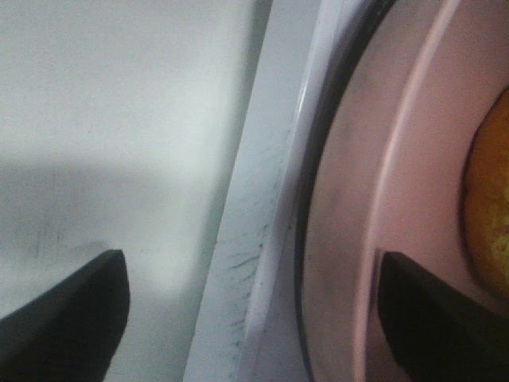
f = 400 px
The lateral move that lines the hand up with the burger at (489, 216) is 9 cm to the right.
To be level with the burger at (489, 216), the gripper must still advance 3 cm.
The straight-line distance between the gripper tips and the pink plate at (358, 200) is 5 cm.
